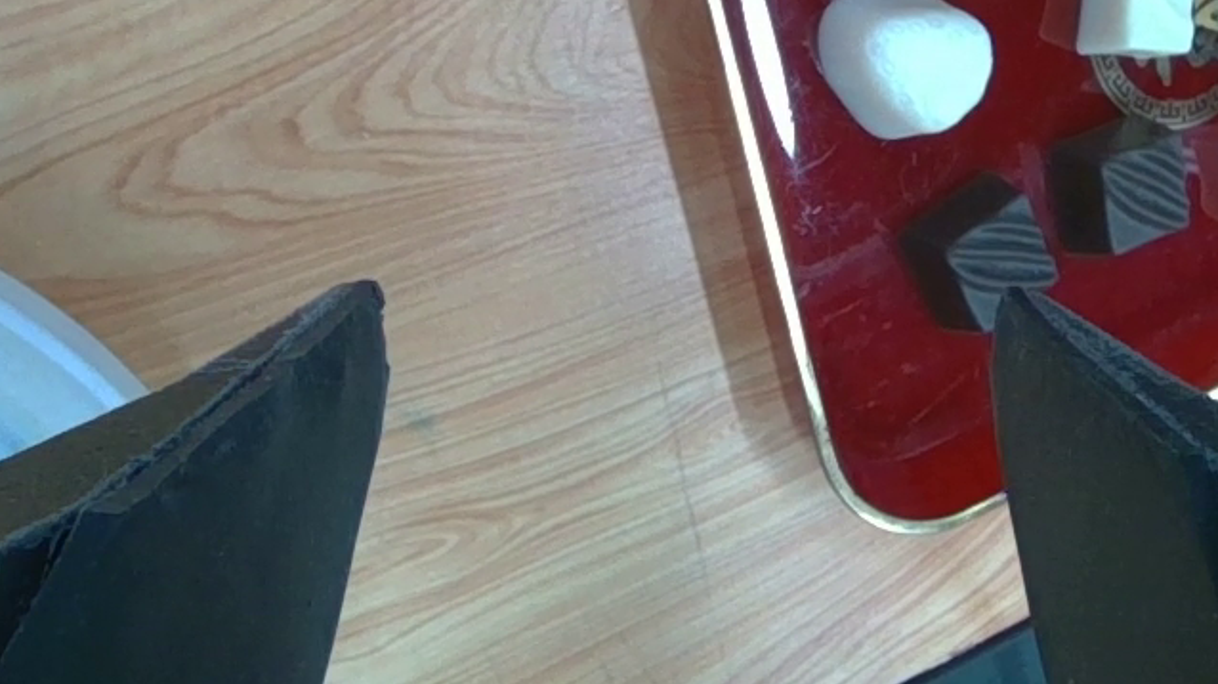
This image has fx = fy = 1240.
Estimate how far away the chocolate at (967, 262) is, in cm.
26.4
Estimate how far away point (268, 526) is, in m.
0.107
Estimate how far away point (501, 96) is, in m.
0.234
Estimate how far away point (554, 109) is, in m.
0.238
